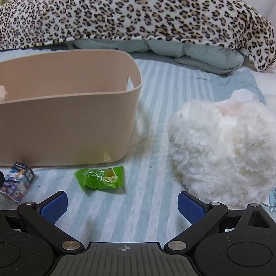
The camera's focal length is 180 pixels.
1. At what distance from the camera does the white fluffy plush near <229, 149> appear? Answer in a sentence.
The distance from the camera to the white fluffy plush near <229, 149> is 184 millimetres.
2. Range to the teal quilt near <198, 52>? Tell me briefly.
The teal quilt near <198, 52> sits 594 millimetres from the camera.
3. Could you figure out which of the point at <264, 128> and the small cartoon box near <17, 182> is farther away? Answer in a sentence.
Checking the point at <264, 128> against the small cartoon box near <17, 182>, the farther from the camera turns out to be the small cartoon box near <17, 182>.
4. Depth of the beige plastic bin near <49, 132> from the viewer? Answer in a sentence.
From where the picture was taken, the beige plastic bin near <49, 132> is about 186 millimetres away.
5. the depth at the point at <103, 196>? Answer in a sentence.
The point at <103, 196> has a depth from the camera of 216 millimetres.
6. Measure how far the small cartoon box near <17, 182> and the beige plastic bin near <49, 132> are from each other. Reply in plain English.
Straight-line distance, the small cartoon box near <17, 182> to the beige plastic bin near <49, 132>: 77 millimetres.
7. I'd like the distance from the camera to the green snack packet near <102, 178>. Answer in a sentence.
The image puts the green snack packet near <102, 178> at a depth of 214 millimetres.
